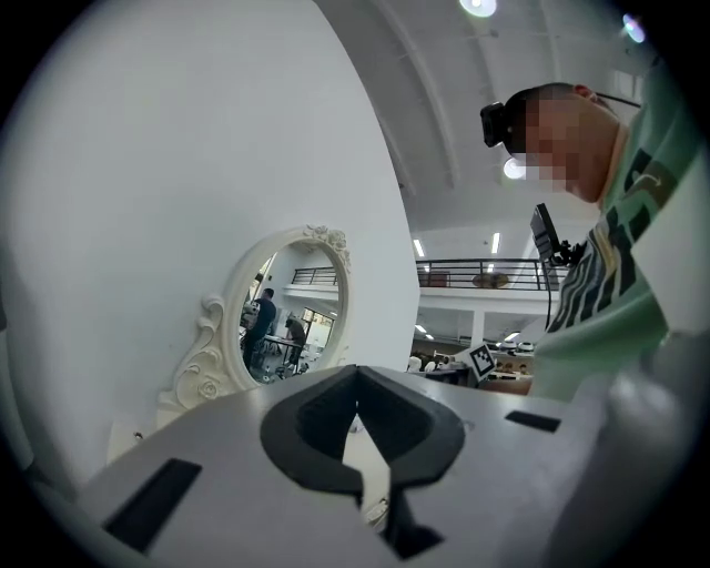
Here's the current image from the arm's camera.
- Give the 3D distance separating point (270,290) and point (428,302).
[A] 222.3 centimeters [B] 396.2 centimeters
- [B]
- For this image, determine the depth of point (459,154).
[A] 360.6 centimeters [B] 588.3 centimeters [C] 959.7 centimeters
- [A]
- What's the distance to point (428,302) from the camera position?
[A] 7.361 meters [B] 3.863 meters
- [B]
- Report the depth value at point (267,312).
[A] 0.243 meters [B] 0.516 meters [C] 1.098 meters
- [B]
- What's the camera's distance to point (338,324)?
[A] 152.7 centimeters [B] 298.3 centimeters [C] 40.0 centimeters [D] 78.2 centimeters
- [D]
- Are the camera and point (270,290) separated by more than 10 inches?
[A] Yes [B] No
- [A]
